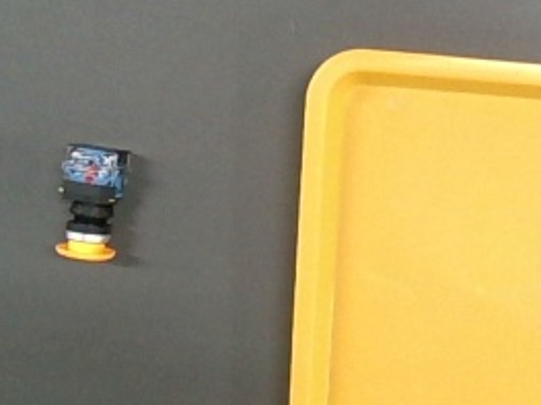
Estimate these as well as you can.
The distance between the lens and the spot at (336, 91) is 21.4 in.
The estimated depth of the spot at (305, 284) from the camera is 22.2 in.
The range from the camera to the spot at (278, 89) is 22.6 in.
